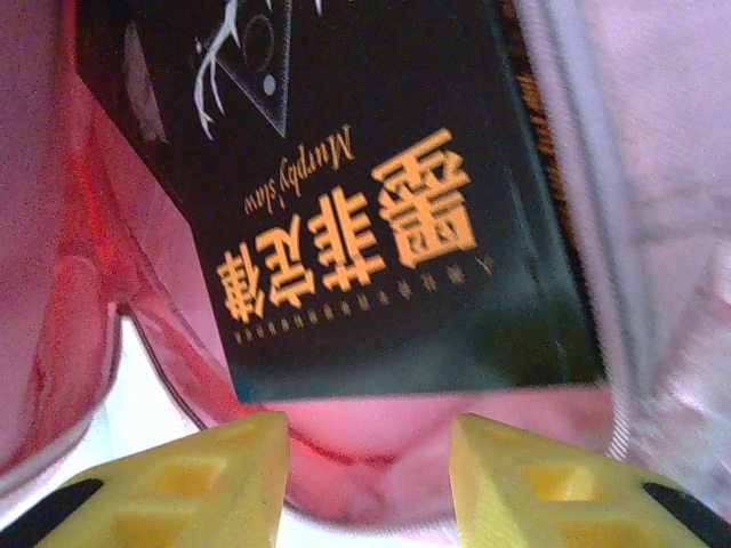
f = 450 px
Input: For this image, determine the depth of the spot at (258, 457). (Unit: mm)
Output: About 72 millimetres.
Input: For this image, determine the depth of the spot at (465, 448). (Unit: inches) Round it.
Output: About 3 inches.
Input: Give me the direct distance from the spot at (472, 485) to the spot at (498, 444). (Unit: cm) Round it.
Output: About 1 centimetre.
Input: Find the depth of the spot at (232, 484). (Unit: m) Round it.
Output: About 0.06 metres.
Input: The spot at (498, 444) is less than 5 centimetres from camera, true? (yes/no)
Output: No.
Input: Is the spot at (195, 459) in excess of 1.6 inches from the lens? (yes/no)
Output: Yes.
